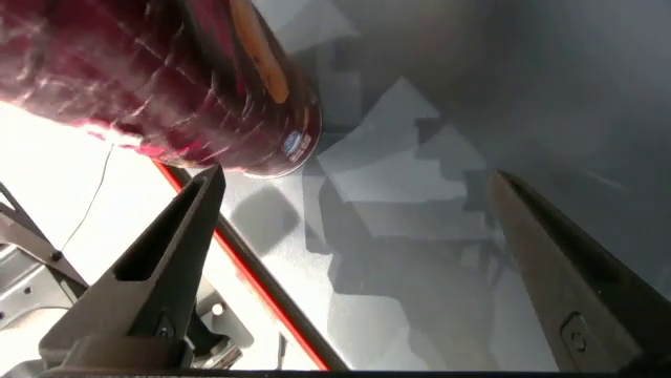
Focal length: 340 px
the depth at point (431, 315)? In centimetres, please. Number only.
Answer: 21.1
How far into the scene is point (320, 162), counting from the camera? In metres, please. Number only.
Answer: 0.227
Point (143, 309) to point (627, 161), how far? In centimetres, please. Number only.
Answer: 25.8
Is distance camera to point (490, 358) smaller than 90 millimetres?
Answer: No
